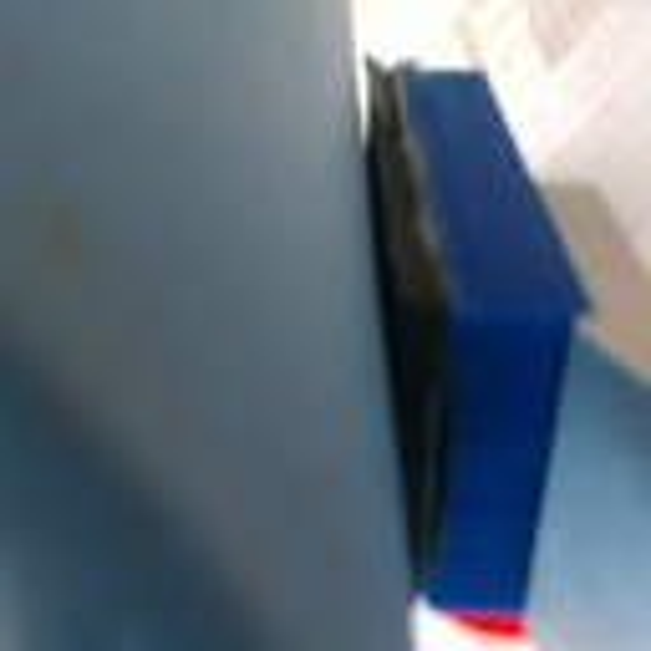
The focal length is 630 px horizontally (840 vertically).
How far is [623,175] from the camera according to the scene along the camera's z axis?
248mm

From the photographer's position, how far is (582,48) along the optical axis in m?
0.230

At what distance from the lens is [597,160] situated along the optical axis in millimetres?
246

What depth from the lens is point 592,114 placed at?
0.239 metres

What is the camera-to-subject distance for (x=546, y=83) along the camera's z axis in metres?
0.234

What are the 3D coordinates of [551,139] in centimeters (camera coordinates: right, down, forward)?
(8.6, -5.3, 24.2)

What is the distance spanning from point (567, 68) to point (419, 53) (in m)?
0.054

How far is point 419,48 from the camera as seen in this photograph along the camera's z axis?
0.229m

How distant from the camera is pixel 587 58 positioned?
23.1cm

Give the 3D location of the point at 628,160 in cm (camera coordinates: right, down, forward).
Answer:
(11.7, -4.8, 24.6)

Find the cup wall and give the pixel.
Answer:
(180, 333)

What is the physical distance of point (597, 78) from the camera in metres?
0.234

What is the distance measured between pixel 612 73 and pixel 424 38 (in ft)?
0.232
